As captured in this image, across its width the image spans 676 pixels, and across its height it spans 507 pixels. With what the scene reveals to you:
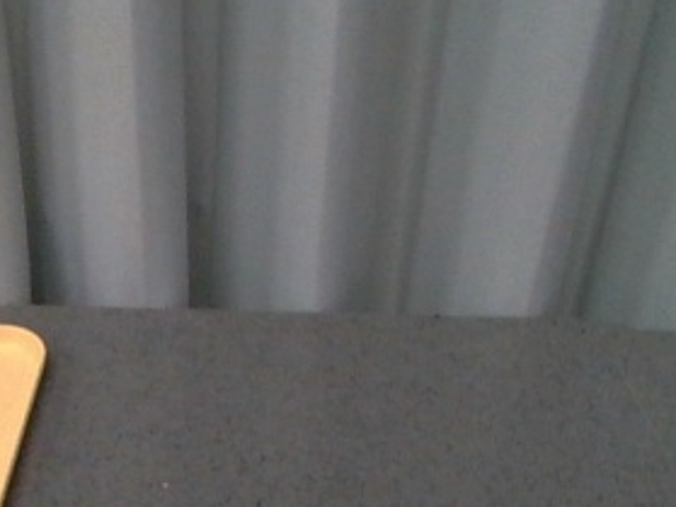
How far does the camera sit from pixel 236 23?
609 millimetres

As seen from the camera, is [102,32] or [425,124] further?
[425,124]

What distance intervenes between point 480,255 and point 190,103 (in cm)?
22.0

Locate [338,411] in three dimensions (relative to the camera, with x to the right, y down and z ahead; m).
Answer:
(0.000, 0.092, 0.563)

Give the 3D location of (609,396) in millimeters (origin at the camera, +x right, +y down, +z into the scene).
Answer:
(159, 86, 602)

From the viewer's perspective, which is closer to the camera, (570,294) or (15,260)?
(15,260)

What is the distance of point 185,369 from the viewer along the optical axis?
0.589m

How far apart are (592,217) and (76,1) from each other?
36.9cm

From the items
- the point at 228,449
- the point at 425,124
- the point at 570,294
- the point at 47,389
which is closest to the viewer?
the point at 228,449

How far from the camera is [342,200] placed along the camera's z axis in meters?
0.643

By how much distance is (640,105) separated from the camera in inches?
26.41

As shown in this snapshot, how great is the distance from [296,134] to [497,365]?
0.191m

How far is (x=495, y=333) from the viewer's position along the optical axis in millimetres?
658

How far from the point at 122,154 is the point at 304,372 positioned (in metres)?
0.178

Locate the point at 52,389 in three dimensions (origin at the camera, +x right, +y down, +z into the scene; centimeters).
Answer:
(-17.0, 8.1, 55.8)

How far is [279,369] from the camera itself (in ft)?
1.961

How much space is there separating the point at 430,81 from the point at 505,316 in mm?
169

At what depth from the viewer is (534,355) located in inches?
25.07

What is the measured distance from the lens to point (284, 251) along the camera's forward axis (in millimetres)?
664

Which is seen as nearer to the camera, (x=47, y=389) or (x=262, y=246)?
(x=47, y=389)

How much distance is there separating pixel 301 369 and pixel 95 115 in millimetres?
203

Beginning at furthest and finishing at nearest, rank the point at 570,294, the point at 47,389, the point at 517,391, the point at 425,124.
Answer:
the point at 570,294 > the point at 425,124 > the point at 517,391 > the point at 47,389

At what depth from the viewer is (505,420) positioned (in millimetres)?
568
